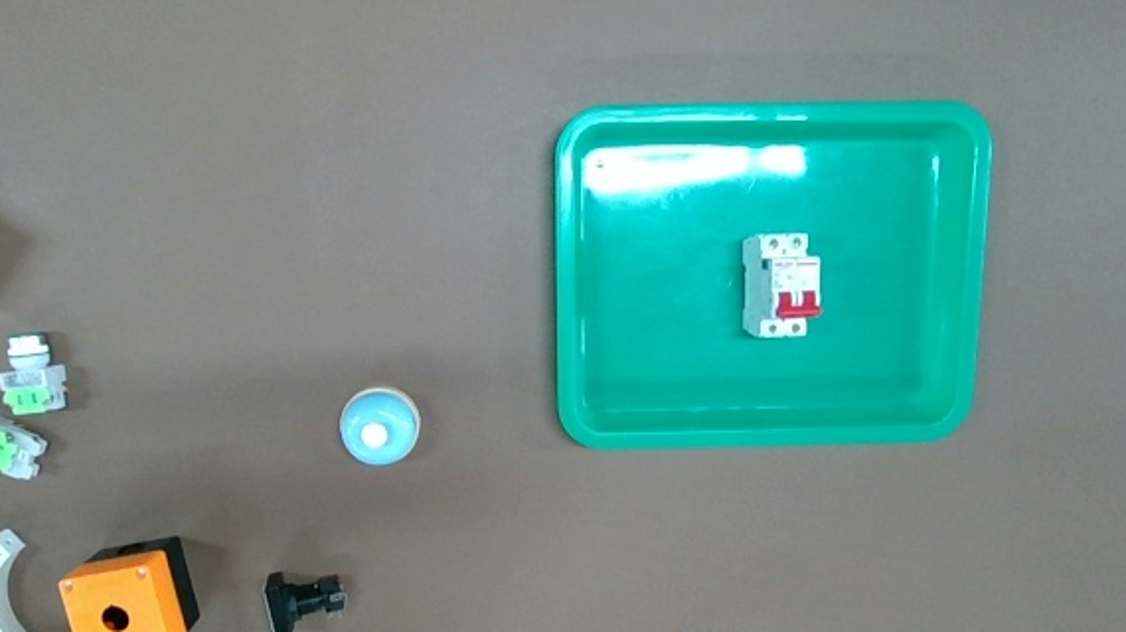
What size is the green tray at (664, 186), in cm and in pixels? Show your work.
True span ≈ 33.1 cm
Edge pixels: (558, 277), (980, 271)
Apparent span = sqrt((980 - 558)^2 + (277 - 271)^2) = 422 px
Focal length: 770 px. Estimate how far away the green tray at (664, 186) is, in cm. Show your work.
Distance = focal length * true span / apparent span = 770 * 33.1 / 422 = 60.4 cm
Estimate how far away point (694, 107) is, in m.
0.574
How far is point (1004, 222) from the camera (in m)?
0.612
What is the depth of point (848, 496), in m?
0.649
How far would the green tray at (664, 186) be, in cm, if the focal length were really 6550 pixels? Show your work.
Distance = focal length * true span / apparent span = 6550 * 33.1 / 422 = 513.8 cm
